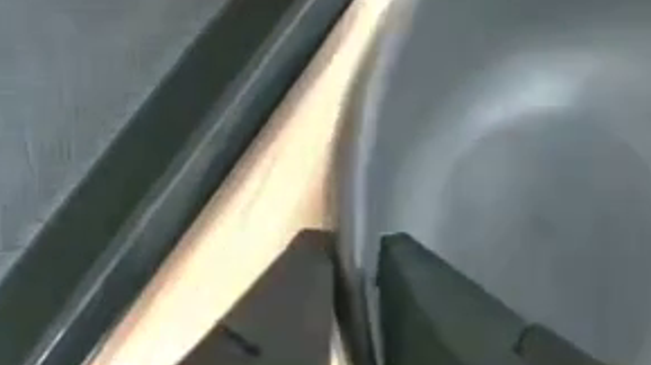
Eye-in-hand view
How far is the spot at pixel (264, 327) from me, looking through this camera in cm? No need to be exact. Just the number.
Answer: 8
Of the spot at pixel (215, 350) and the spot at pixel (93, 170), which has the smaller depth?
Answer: spot at pixel (215, 350)
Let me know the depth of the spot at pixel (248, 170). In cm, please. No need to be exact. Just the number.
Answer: 16
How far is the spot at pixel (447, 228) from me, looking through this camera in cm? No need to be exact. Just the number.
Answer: 14
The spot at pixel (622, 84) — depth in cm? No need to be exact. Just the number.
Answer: 15
